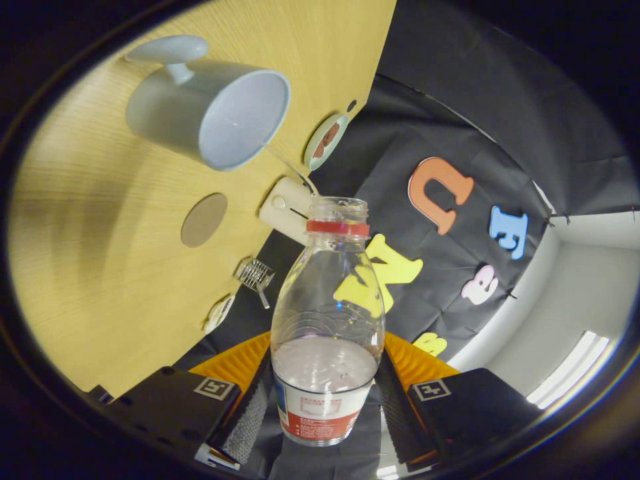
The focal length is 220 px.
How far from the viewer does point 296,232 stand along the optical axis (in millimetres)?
461

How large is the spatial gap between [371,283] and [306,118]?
1.217 ft

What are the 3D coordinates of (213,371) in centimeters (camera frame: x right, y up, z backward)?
(-5.2, -7.1, -7.7)

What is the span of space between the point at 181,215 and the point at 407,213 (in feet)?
2.550

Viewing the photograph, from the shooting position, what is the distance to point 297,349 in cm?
8.9

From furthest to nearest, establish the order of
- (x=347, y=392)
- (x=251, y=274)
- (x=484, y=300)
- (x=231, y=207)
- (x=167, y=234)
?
(x=484, y=300), (x=251, y=274), (x=231, y=207), (x=167, y=234), (x=347, y=392)

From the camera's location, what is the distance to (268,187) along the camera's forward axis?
1.435ft

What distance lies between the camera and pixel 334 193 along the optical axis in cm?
77.6

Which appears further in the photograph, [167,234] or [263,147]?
[167,234]

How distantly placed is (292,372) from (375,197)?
77.8 cm

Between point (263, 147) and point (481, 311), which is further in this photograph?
point (481, 311)

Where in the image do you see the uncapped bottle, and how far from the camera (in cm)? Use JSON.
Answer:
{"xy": [327, 313], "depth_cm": 9.0}

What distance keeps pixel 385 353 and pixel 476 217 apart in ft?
3.332

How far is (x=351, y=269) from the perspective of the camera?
0.316 ft

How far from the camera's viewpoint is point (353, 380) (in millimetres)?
83

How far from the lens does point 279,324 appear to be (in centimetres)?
9.8

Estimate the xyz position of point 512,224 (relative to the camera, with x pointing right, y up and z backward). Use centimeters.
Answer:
(103.3, 11.3, -83.3)

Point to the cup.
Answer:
(209,110)

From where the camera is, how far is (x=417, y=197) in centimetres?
79.2
